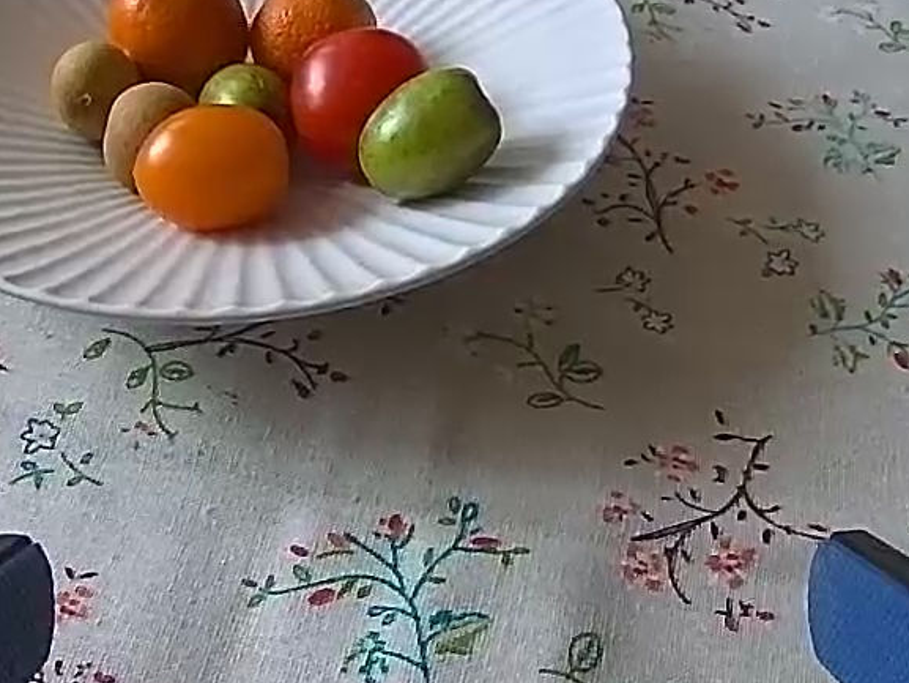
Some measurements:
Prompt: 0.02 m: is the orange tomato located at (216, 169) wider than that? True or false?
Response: true

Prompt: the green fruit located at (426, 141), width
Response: Something like 3.2 cm.

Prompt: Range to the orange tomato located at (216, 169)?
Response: That's 26.9 cm.

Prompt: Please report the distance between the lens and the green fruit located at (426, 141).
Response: Around 26.5 cm.

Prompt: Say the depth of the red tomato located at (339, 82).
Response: Roughly 28.5 cm from the viewpoint.

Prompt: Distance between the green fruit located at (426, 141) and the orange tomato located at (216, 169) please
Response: 4.9 cm

